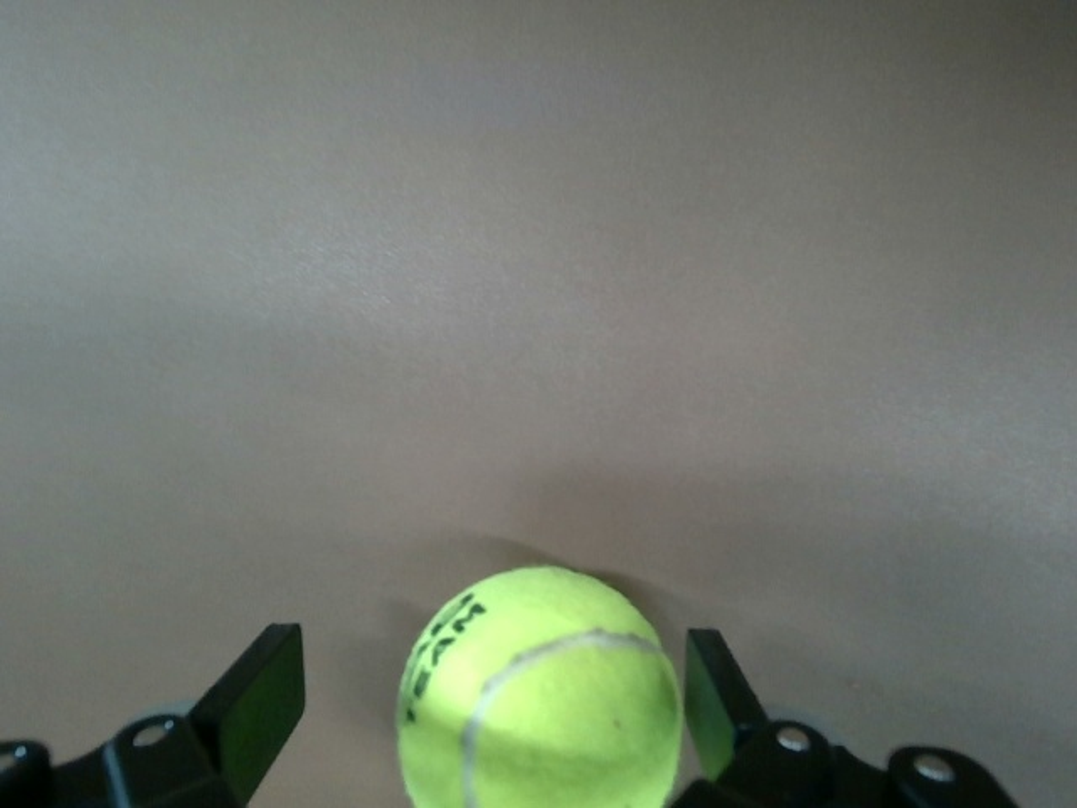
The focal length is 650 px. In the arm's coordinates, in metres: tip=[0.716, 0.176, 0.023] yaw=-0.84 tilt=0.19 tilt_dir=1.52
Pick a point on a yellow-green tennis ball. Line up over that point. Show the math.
Yellow-green tennis ball: pixel (541, 699)
Going straight down, the gripper lands at: (499, 643)
Gap right in the picture ≈ 0.015 m
Gap up in the picture ≈ 0.000 m
Picture right, in the arm's axes = (cos(yaw), sin(yaw)) = (cos(-0.84), sin(-0.84)) = (0.667, -0.745)
Picture up, in the arm's axes = (-sin(yaw), cos(yaw)) = (0.745, 0.667)
Move = gap right × picture right + gap up × picture up = 0.015 × (0.667, -0.745) + 0.000 × (0.745, 0.667) = (0.010, -0.011) m
Target = tip + move = (0.716, 0.176) + (0.010, -0.011) = (0.726, 0.165) m
Length of the move = √(0.010² + (-0.011)²) = 0.015 m
Lined up before the move (within 0.02 m)? 0.015 < 0.02, so yes
